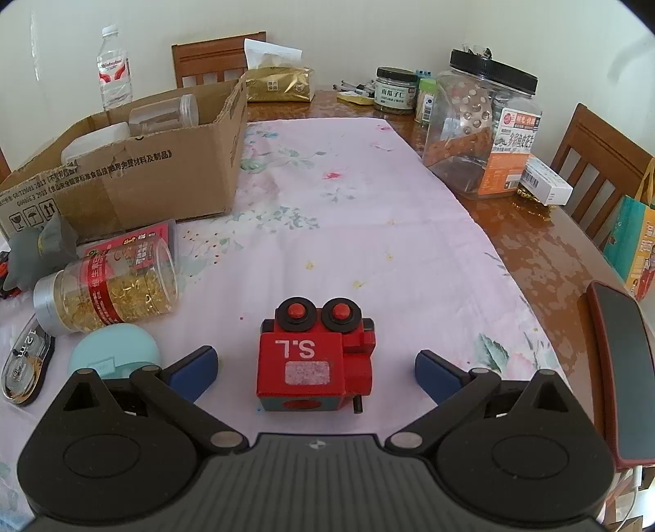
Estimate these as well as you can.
Operator: Quick sanity check: the smaller dark-lidded jar at (x=395, y=90) more than 20 centimeters out from the camera?
Robot: yes
Operator: How far away does the wooden table at (x=528, y=242) sit from the point where this was shot, in cm?
Robot: 23.0 centimeters
Operator: Of the two, the gold tissue pack at (x=281, y=83) and point (x=287, y=206), which one is farther back?
Robot: the gold tissue pack at (x=281, y=83)
